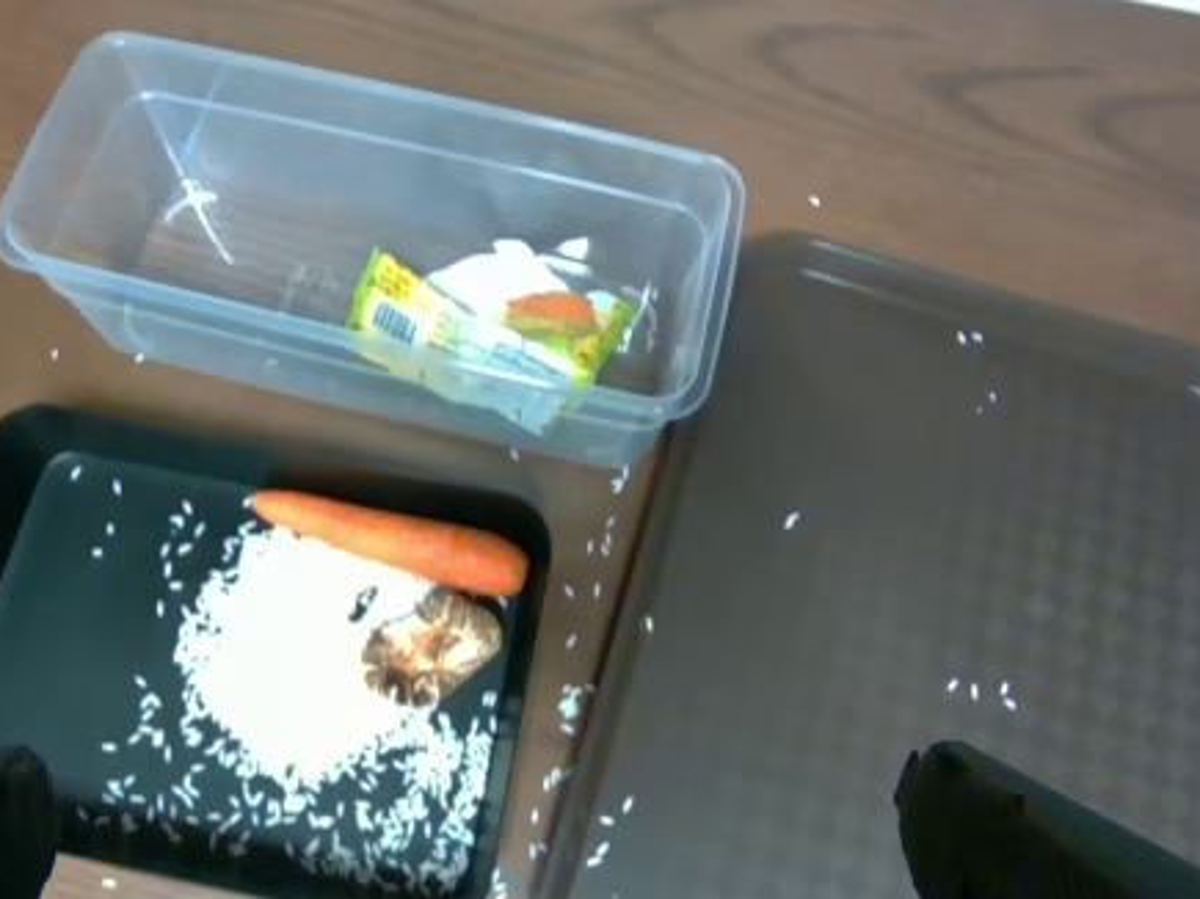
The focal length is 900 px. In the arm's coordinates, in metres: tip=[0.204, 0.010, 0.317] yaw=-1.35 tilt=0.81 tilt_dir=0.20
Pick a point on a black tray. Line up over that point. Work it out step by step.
Black tray: at (51, 654)
Spot straight below the gripper: (458, 802)
Error right in the image ~ -0.193 m
Error up in the image ~ 0.062 m
Image right, in the arm's axes = (cos(yaw), sin(yaw)) = (cos(-1.35), sin(-1.35)) = (0.219, -0.976)
Image up, in the arm's axes = (-sin(yaw), cos(yaw)) = (0.976, 0.219)
Move = error right * image right + error up * image up = -0.193 * (0.219, -0.976) + 0.062 * (0.976, 0.219) = (0.018, 0.202) m
New position = tip + move = (0.204, 0.010) + (0.018, 0.202) = (0.222, 0.212) m
Distance to move = sqrt(0.018**2 + 0.202**2) = 0.203 m
Lined up before moving (within 0.02 m)? 0.203 >= 0.02, so no
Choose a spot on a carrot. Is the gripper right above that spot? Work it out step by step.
Carrot: at (442, 552)
Spot straight below the gripper: (458, 802)
Error right in the image ~ -0.011 m
Error up in the image ~ 0.108 m
Image right, in the arm's axes = (cos(yaw), sin(yaw)) = (cos(-1.35), sin(-1.35)) = (0.219, -0.976)
Image up, in the arm's axes = (-sin(yaw), cos(yaw)) = (0.976, 0.219)
Move = error right * image right + error up * image up = -0.011 * (0.219, -0.976) + 0.108 * (0.976, 0.219) = (0.103, 0.034) m
New position = tip + move = (0.204, 0.010) + (0.103, 0.034) = (0.307, 0.044) m
Distance to move = sqrt(0.103**2 + 0.034**2) = 0.108 m
Lined up (within 0.02 m)? 0.108 >= 0.02, so no
